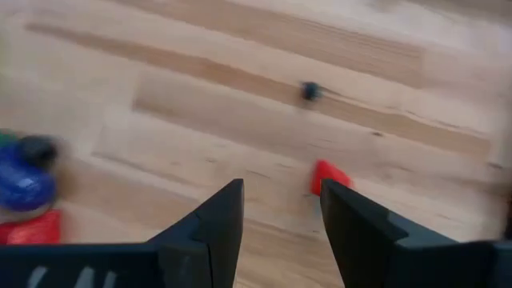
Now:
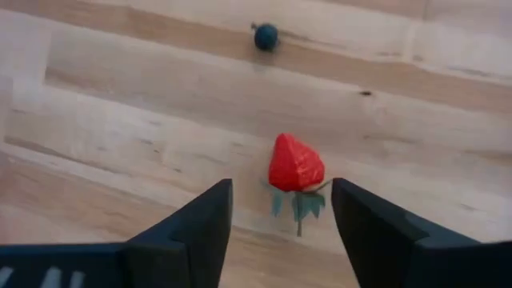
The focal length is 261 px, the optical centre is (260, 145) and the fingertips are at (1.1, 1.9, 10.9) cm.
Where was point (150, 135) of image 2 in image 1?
[214, 155]
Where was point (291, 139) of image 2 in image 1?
[326, 163]
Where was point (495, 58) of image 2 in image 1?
[461, 115]
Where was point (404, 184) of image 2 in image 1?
[402, 199]
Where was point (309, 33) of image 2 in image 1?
[340, 90]
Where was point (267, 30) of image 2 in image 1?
[313, 87]
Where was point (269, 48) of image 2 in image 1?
[311, 98]
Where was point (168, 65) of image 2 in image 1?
[234, 104]
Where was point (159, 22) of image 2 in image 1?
[230, 72]
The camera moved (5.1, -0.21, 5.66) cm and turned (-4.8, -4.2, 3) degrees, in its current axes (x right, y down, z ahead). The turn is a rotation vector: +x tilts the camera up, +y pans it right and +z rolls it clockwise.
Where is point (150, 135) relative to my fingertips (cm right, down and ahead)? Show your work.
Match in image 1: (214, 155)
Lens distortion: small
With the camera's turn undone = (214, 155) rotated by (4.8, 4.2, -3) degrees = (234, 135)
Disparity in x = 234 - 150 = 84 px
Pixels from centre = 234 - 260 = -26 px
Depth = (focal length × move right - pixels from centre × move ahead) / disparity = (261 × 5.1 - (-26) × 5.66) / 84 = (1331.1 - (-147.16)) / 84 = 1478.26 / 84 = 17.6 cm
Right of the camera = (x - centre x) × depth / focal length = (150 - 260) × 17.6 / 261 = -7.4 cm
Down from the camera = (y - centre y) × depth / focal length = (135 - 145) × 17.6 / 261 = -0.7 cm
From the fingertips = (right, down, depth) - fingertips = (-7.4, -0.7, 17.6) - (1.1, 1.9, 10.9) = (-8.5, -2.6, 6.7) cm
Between the fingers? no
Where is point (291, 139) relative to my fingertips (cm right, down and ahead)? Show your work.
Match in image 1: (326, 163)
Lens distortion: small
With the camera's turn undone = (326, 163) rotated by (4.8, 4.2, -3) degrees = (347, 137)
Disparity in x = 347 - 291 = 56 px
Pixels from centre = 347 - 260 = 87 px
Depth = (focal length × move right - pixels from centre × move ahead) / disparity = (261 × 5.1 - 87 × 5.66) / 56 = (1331.1 - 492.42) / 56 = 838.68 / 56 = 15.0 cm
Right of the camera = (x - centre x) × depth / focal length = (291 - 260) × 15.0 / 261 = 1.8 cm
Down from the camera = (y - centre y) × depth / focal length = (139 - 145) × 15.0 / 261 = -0.3 cm
From the fingertips = (right, down, depth) - fingertips = (1.8, -0.3, 15.0) - (1.1, 1.9, 10.9) = (0.7, -2.2, 4.1) cm
Between the fingers? no
